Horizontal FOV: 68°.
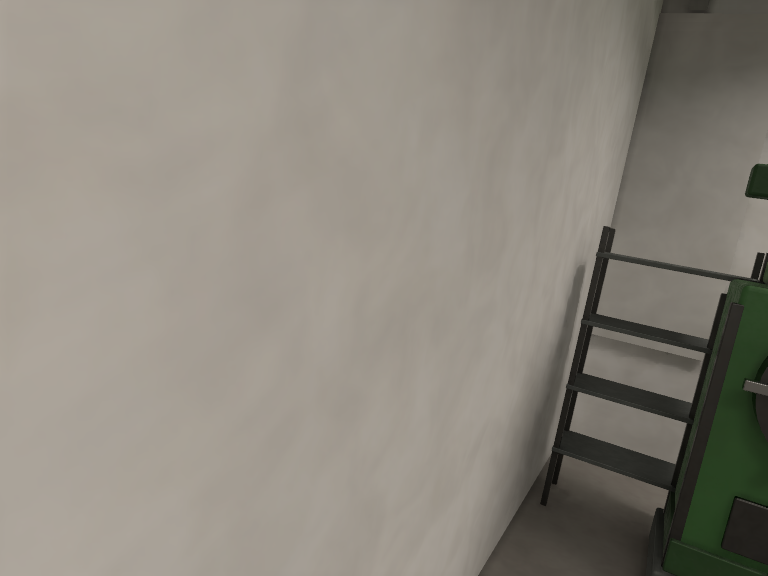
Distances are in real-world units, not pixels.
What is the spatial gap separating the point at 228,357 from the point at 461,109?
899 mm

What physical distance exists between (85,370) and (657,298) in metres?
5.073

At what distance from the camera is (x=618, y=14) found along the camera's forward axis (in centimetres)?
306.5

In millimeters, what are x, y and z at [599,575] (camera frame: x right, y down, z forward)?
(1226, 1635, 3224)

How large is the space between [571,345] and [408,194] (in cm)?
355.5

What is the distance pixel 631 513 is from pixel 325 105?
4092 mm

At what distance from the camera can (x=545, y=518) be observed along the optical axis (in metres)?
3.753

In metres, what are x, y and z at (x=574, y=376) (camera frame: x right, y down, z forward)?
(1.268, 0.589, 3.773)

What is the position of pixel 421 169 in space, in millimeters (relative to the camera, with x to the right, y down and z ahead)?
(85, -268, 1280)

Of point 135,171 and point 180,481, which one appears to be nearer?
point 135,171

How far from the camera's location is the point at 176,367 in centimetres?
74.4

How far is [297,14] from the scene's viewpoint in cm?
80.1

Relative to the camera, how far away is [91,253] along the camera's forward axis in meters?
0.599

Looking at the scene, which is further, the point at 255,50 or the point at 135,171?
the point at 255,50

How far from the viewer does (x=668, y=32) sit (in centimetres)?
475.9

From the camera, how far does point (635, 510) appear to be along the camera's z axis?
13.393 ft

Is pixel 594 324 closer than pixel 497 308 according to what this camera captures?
No

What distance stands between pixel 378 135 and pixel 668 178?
451.4 centimetres

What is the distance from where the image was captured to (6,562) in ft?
1.938

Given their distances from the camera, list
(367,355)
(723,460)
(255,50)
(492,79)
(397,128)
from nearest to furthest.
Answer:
(255,50) < (397,128) < (367,355) < (492,79) < (723,460)

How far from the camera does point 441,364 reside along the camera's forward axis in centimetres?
171.0

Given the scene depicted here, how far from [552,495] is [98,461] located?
156.65 inches

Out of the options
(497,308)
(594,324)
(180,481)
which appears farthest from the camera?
(594,324)
